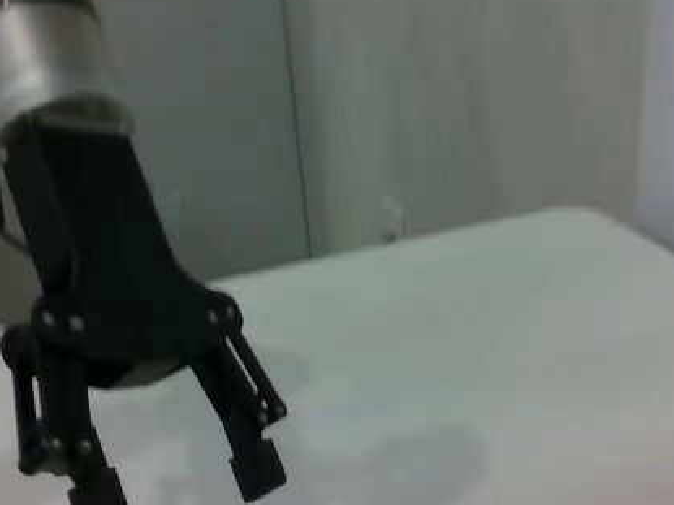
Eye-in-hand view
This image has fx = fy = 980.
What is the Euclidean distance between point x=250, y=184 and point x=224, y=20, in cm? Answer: Around 35.0cm, point to point.
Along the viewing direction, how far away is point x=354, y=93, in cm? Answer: Roughly 165.8cm from the viewpoint.
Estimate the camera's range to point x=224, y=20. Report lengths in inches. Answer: 75.4in.
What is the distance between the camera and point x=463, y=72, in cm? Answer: Maybe 120.9cm.
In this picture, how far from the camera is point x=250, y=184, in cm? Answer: Depth: 208.6cm.
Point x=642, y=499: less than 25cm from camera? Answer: No.
